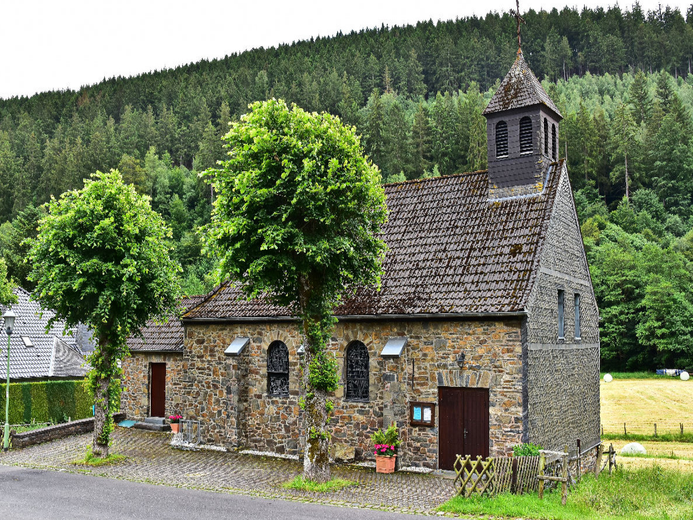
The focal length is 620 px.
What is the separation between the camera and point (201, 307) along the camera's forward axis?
70.9ft

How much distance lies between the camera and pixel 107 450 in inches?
723

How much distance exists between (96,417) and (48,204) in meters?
6.41

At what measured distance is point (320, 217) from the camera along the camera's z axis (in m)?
14.9

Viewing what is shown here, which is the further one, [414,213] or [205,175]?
[414,213]

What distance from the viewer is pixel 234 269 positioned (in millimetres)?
15526

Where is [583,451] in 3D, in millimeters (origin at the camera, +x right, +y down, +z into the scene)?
(7282, 5893, 18995)

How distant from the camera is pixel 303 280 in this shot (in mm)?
15693

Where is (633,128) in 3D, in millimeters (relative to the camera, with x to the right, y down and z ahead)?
(35116, -16114, 75636)

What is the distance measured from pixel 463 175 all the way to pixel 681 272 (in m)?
40.9

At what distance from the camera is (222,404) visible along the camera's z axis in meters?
20.2

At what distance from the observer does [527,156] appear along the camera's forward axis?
19.2 metres

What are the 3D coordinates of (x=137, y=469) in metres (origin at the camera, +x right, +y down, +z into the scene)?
(-5.83, 5.82, 17.17)

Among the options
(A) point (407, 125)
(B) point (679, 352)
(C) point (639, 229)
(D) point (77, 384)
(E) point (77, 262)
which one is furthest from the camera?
(A) point (407, 125)

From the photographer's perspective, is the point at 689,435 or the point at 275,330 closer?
the point at 275,330

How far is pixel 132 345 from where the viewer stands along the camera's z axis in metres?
26.4

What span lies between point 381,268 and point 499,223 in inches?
148

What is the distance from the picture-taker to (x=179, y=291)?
19.3 m

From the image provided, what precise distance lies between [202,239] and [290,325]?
480 cm

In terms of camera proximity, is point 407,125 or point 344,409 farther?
point 407,125

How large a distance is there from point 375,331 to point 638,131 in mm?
70712

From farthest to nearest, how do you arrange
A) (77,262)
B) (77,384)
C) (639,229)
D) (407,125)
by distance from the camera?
(407,125) → (639,229) → (77,384) → (77,262)

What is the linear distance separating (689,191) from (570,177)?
12.8 m
